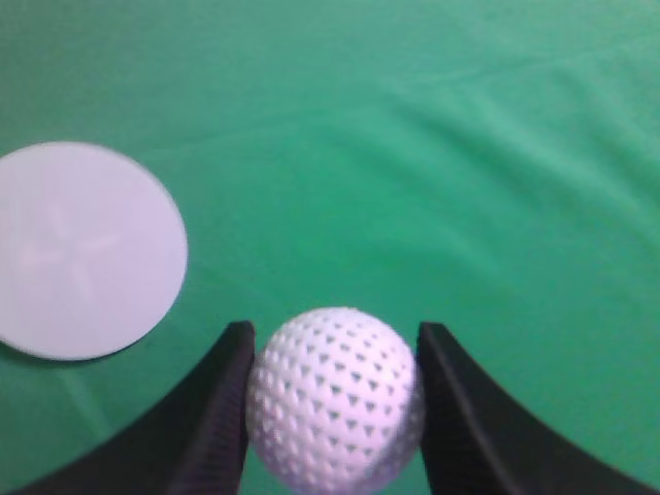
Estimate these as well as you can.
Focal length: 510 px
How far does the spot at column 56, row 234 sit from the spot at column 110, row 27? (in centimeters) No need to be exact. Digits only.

12

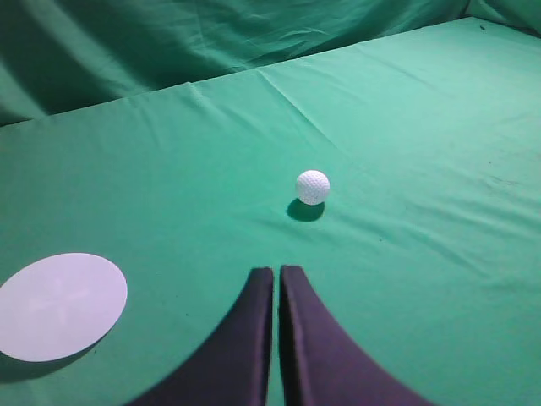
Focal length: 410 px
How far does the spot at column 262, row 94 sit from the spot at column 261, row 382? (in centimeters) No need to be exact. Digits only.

67

